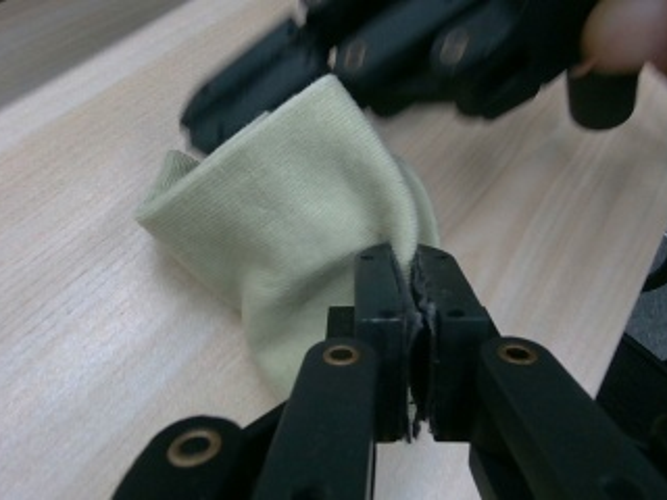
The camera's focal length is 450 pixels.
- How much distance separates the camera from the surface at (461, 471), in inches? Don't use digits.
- five inches
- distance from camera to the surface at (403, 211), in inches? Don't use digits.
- four inches
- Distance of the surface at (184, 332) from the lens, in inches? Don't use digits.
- five inches
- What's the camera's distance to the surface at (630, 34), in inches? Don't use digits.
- three inches
